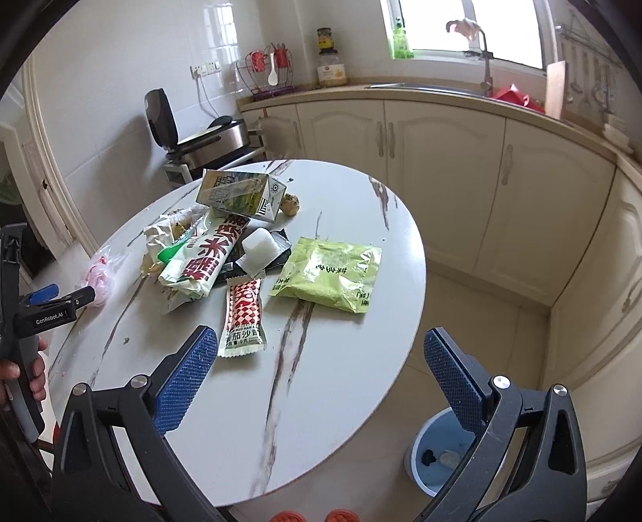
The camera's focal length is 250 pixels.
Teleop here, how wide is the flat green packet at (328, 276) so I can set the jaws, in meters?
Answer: 0.080
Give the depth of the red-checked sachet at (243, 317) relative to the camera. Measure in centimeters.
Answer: 18.2
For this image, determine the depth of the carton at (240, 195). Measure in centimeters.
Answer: 26.1
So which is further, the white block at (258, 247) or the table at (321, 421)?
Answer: white block
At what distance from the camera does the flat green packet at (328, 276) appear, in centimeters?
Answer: 20.4
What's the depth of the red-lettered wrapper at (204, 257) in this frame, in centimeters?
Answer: 21.0
